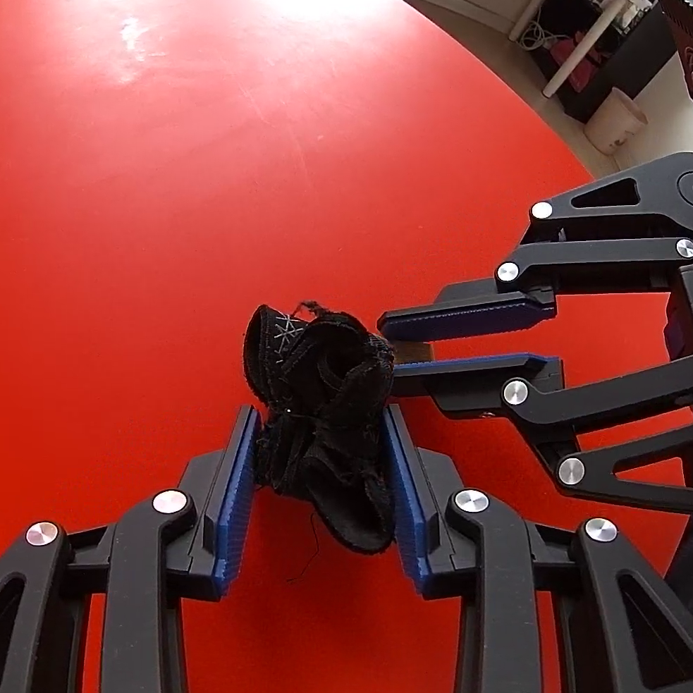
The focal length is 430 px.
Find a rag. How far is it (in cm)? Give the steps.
Pixel: (323, 401)
Edge pixels: (263, 427), (382, 428)
Size in the image = √((382 − 263)² + (428 − 427)²) = 119 px
Physical size ≈ 3.0 cm
Depth = focal length × physical size ÷ size in the image = 430 × 3.0 ÷ 119 = 10.8 cm
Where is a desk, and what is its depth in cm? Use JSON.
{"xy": [48, 204], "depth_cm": 14.2}
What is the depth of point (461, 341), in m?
0.167
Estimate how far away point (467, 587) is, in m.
0.063
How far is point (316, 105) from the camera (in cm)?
20.6
